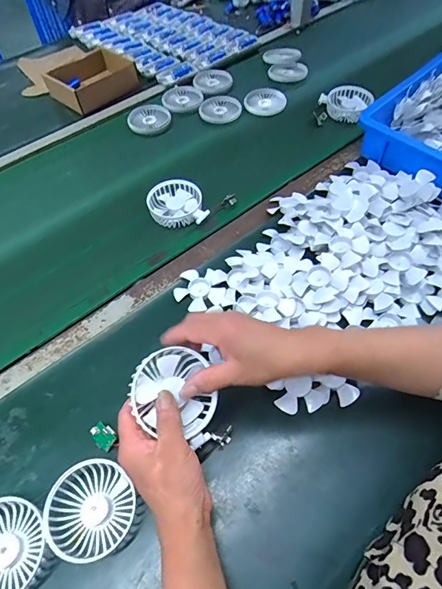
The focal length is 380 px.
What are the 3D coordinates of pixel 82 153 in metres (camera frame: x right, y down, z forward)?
(-0.263, -0.268, 0.732)

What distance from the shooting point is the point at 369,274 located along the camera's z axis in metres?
0.530

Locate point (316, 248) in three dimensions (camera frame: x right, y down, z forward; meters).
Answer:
(0.139, -0.066, 0.558)

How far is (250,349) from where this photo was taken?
0.356 meters

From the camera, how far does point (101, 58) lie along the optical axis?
0.887 m

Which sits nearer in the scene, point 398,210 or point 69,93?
point 398,210

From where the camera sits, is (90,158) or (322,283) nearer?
(322,283)

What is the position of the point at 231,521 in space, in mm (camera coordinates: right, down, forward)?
(11, 238, 403)

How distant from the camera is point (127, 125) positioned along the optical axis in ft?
2.559

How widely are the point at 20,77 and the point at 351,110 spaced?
767 mm

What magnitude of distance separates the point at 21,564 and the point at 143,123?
0.739m

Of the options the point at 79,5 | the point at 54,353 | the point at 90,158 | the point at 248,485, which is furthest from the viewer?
the point at 79,5

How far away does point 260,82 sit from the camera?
88.3cm

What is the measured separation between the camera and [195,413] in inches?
15.77

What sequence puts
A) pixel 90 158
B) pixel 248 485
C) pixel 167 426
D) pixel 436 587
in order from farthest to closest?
pixel 90 158, pixel 248 485, pixel 167 426, pixel 436 587

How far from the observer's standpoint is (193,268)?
573 mm

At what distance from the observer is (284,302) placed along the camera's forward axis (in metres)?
0.510

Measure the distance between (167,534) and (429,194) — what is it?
0.555 metres

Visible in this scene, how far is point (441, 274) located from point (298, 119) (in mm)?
445

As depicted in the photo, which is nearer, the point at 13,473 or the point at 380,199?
the point at 13,473

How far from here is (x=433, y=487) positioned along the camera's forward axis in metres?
0.310

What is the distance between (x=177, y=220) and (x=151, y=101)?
0.369 m

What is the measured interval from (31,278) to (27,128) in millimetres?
388
